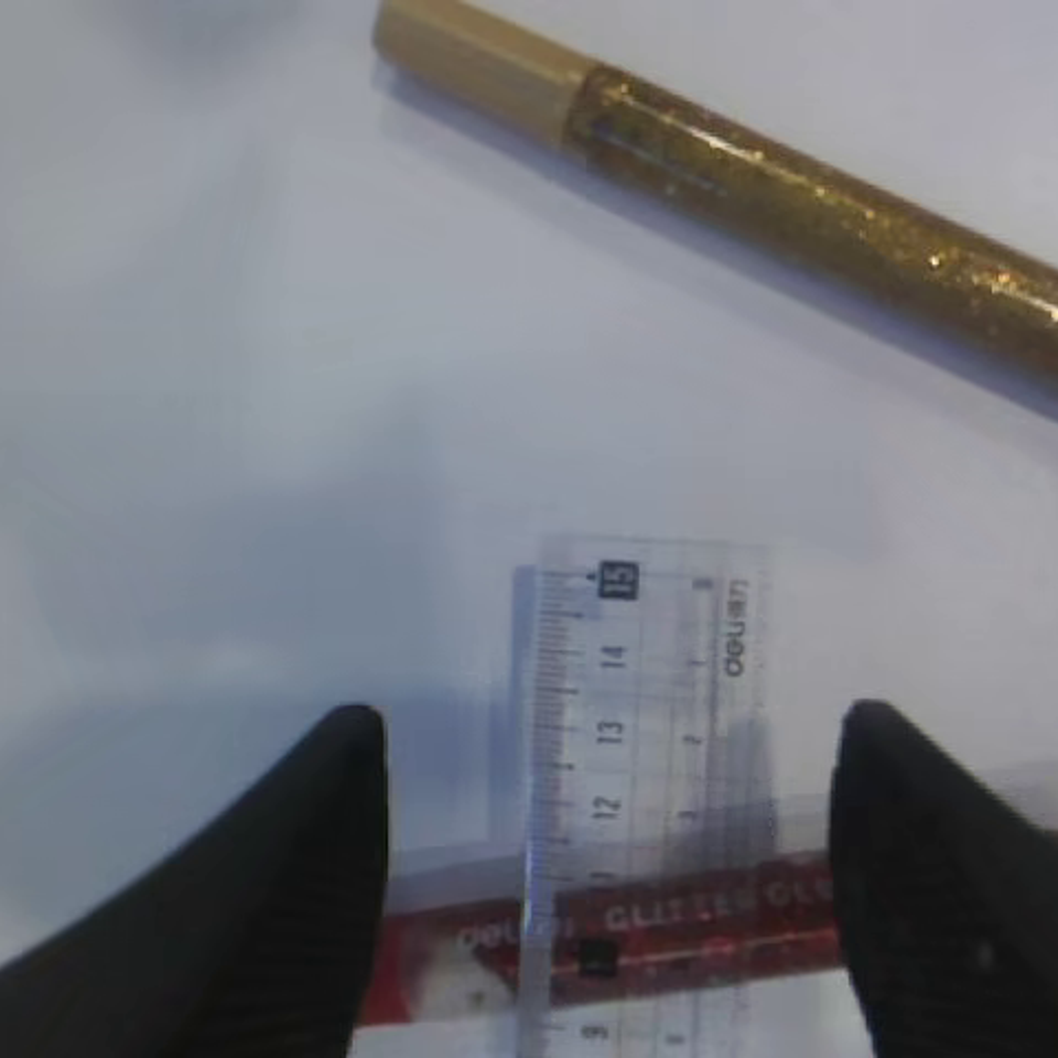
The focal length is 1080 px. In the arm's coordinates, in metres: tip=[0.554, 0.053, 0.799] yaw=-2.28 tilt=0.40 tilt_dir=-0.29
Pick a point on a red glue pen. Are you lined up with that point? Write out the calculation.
Red glue pen: pixel (763, 922)
Spot straight below the gripper: (633, 734)
Offset right in the image ≈ 0.017 m
Offset up in the image ≈ -0.026 m
Image right, in the arm's axes = (cos(yaw), sin(yaw)) = (cos(-2.28), sin(-2.28)) = (-0.651, -0.759)
Image up, in the arm's axes = (-sin(yaw), cos(yaw)) = (0.759, -0.651)
Move = offset right * image right + offset up * image up = 0.017 * (-0.651, -0.759) + (-0.026) * (0.759, -0.651) = (-0.031, 0.004) m
Target = tip + move = (0.554, 0.053) + (-0.031, 0.004) = (0.523, 0.057) m
Length of the move = sqrt((-0.031)^2 + 0.004^2) = 0.031 m
Lined up (within 0.02 m)? 0.031 >= 0.02, so no
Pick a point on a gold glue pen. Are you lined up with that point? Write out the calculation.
Gold glue pen: pixel (829, 208)
Spot straight below the gripper: (633, 734)
Offset right in the image ≈ 0.025 m
Offset up in the image ≈ 0.071 m
Image right, in the arm's axes = (cos(yaw), sin(yaw)) = (cos(-2.28), sin(-2.28)) = (-0.651, -0.759)
Image up, in the arm's axes = (-sin(yaw), cos(yaw)) = (0.759, -0.651)
Move = offset right * image right + offset up * image up = 0.025 * (-0.651, -0.759) + 0.071 * (0.759, -0.651) = (0.038, -0.065) m
Target = tip + move = (0.554, 0.053) + (0.038, -0.065) = (0.592, -0.012) m
Length of the move = sqrt(0.038^2 + (-0.065)^2) = 0.075 m
Lined up (within 0.02 m)? 0.075 >= 0.02, so no
